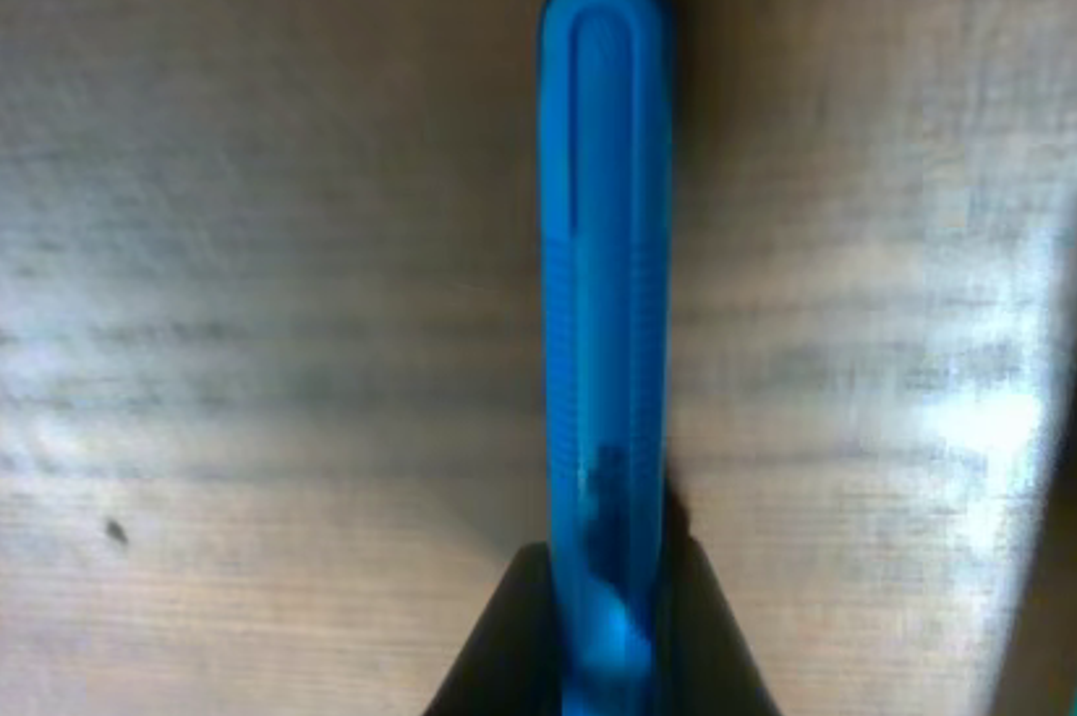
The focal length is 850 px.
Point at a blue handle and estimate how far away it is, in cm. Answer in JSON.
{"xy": [613, 280], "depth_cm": 6.7}
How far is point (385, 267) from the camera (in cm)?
8.6
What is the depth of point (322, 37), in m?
0.076
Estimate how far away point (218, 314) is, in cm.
9.2
